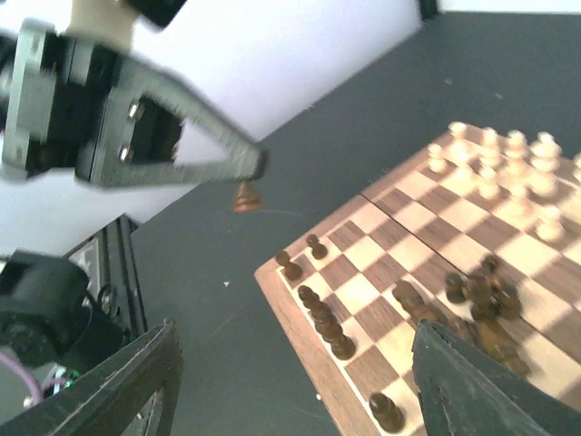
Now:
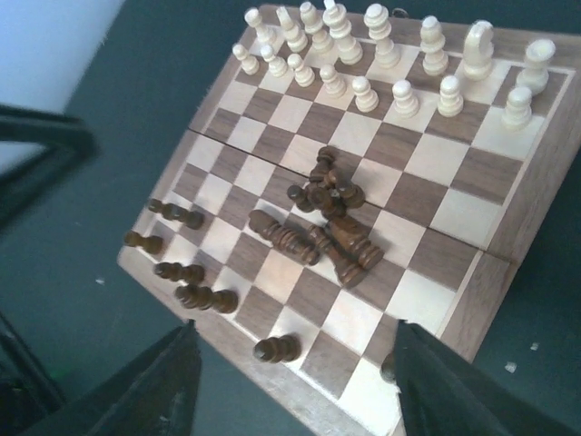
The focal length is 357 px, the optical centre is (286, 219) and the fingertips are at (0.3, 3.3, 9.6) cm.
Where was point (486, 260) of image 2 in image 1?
out of view
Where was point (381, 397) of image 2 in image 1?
out of view
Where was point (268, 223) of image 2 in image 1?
[413, 296]
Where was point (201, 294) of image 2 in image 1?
[333, 327]
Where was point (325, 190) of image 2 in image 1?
[486, 289]
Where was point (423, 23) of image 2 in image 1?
out of view
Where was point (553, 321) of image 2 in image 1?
out of view
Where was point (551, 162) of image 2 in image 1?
out of view
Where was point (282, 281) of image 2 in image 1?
[406, 354]
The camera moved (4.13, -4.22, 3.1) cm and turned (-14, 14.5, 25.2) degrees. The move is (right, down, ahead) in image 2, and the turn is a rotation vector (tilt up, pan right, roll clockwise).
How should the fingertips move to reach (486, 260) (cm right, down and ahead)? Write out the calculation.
Match in image 1: out of view, so can't triangulate
Estimated depth ≈ 19.8 cm
Right of the camera = (x − centre x) × depth ÷ focal length = (486 − 286) × 19.8 ÷ 357 = 11.1 cm
Down from the camera = (y − centre y) × depth ÷ focal length = (260 − 219) × 19.8 ÷ 357 = 2.3 cm
From the fingertips = (right, down, depth) − fingertips = (11.1, 2.3, 19.8) − (0.3, 3.3, 9.6) = (10.8, -1.0, 10.2) cm
Would the fingertips close on that exact spot? no
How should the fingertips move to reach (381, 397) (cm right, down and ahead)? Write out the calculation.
Match in image 1: out of view, so can't triangulate
Estimated depth ≈ 20.3 cm
Right of the camera ≈ 5.5 cm
Down from the camera ≈ 10.3 cm
From the fingertips = (right, down, depth) − fingertips = (5.5, 10.3, 20.3) − (0.3, 3.3, 9.6) = (5.2, 7.0, 10.7) cm
Would the fingertips close on that exact spot? no
